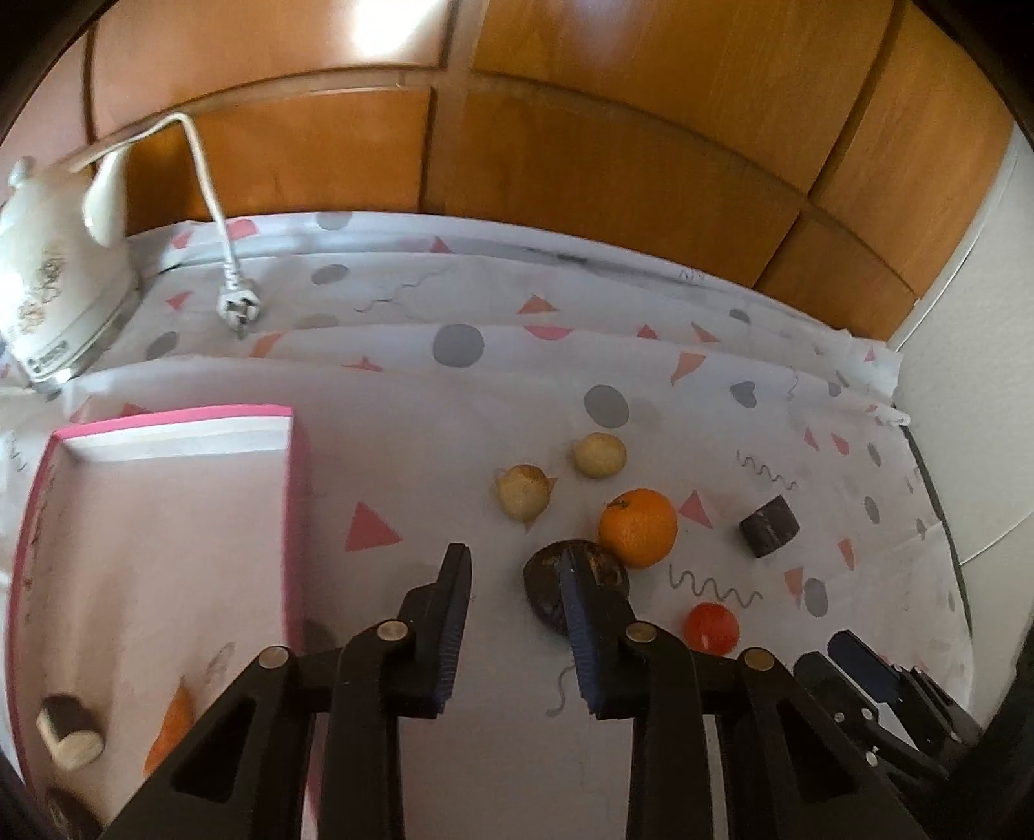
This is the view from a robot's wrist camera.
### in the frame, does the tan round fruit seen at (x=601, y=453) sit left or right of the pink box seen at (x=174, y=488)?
right

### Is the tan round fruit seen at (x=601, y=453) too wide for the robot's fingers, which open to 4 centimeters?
nope

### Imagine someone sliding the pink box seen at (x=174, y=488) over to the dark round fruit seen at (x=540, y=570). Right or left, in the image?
right

